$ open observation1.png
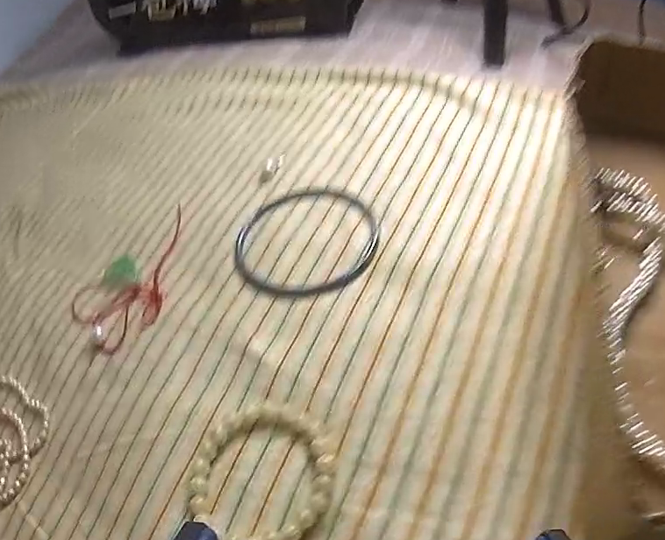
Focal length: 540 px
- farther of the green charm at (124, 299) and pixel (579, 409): The green charm at (124, 299)
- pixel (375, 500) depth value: 7.3 inches
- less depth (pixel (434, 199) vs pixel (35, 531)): Pixel (35, 531)
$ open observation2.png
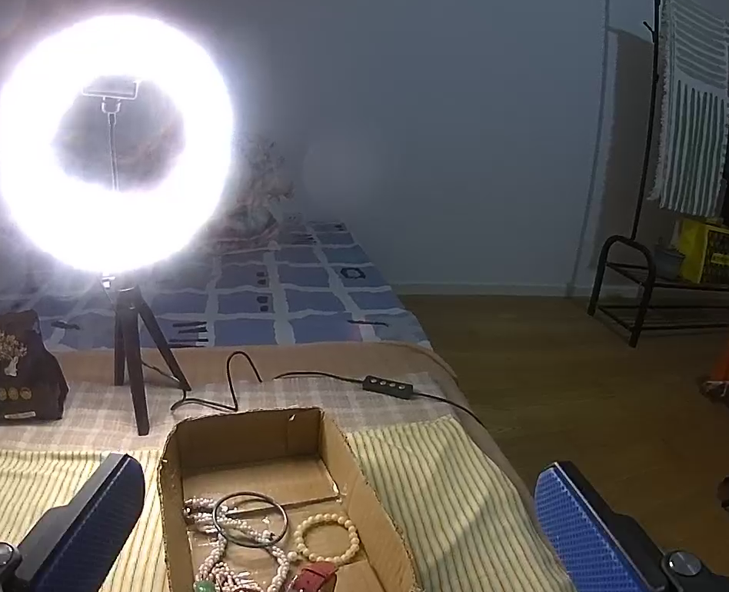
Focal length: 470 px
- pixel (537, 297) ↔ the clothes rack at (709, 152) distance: 43.3 inches
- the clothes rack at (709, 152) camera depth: 63.6 inches
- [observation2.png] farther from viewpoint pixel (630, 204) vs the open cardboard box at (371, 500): Pixel (630, 204)
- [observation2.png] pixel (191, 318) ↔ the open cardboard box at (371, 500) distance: 24.7 inches
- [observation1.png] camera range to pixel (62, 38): 22.1 inches
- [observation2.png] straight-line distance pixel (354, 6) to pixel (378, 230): 36.2 inches
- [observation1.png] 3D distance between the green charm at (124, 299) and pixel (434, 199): 6.6 inches
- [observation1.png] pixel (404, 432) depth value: 7.8 inches
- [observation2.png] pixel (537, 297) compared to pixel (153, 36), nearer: Pixel (153, 36)
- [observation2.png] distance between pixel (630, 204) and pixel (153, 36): 91.0 inches
